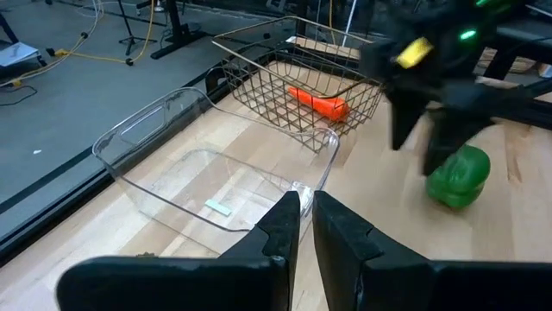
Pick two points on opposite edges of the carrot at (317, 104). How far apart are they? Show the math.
Physical size ≈ 10.9 cm
Opposite edges: (296, 99), (349, 113)
Size in the image = √((349 - 296)² + (113 - 99)²) = 55 px
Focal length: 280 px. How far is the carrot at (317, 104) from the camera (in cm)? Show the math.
Distance = focal length × physical size / size in the image = 280 × 10.9 / 55 = 55.5 cm
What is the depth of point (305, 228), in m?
0.362
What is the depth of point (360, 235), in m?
0.071
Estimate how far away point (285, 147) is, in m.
0.480
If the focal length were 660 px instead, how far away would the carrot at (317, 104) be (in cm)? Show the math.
Distance = focal length × physical size / size in the image = 660 × 10.9 / 55 = 130.8 cm
